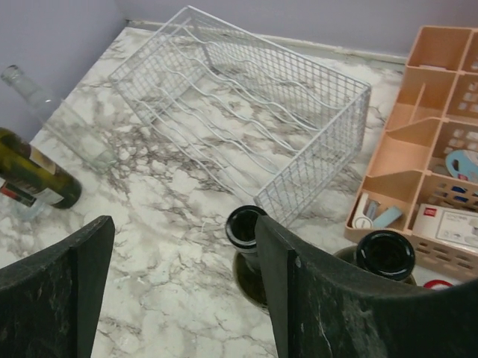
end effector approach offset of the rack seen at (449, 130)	0.227m
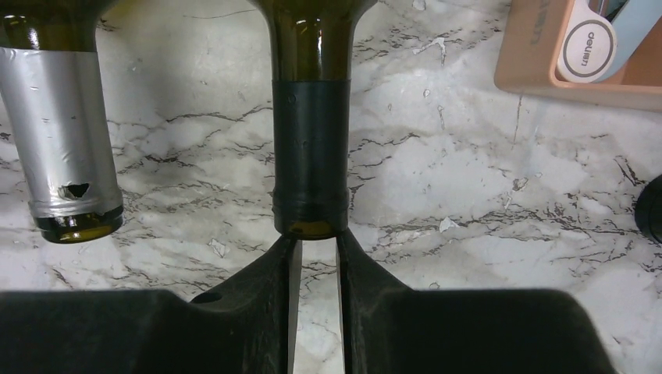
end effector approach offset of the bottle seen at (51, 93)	0.014m
